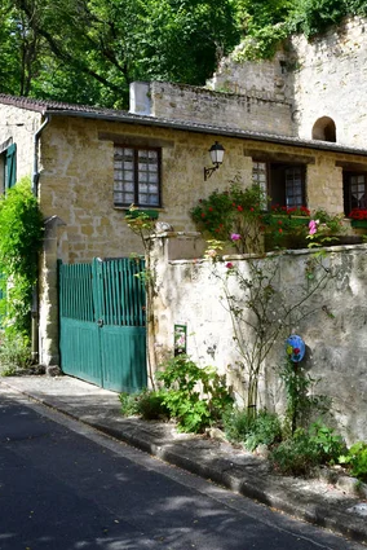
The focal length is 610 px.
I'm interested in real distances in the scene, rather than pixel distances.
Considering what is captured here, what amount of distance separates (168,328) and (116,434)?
1.42 meters

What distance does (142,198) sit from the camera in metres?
11.7

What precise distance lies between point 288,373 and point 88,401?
3781 millimetres

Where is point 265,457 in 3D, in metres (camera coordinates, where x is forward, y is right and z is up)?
(5.55, 0.74, -1.62)

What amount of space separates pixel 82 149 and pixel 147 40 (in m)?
12.6

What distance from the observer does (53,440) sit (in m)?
6.76

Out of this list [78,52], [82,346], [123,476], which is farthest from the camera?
[78,52]

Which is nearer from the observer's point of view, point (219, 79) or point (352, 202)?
point (352, 202)

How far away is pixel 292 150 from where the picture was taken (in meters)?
13.6

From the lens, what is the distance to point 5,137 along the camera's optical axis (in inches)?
527

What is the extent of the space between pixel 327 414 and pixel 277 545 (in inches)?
60.0

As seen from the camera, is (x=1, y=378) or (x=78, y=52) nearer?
(x=1, y=378)

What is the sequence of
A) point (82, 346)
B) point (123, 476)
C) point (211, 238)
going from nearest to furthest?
point (123, 476)
point (82, 346)
point (211, 238)

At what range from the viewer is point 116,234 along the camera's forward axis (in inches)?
450

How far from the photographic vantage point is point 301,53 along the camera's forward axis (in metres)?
20.5

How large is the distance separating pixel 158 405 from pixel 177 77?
1749 centimetres

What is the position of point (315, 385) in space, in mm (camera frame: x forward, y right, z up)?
(5420, 1172, -968)

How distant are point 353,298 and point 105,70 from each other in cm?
2333

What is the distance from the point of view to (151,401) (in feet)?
23.5

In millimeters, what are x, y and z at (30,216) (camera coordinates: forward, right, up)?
(10787, -2682, 1027)

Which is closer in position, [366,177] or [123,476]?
[123,476]

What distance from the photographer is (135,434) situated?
21.7ft

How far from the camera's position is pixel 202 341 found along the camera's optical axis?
23.0 feet
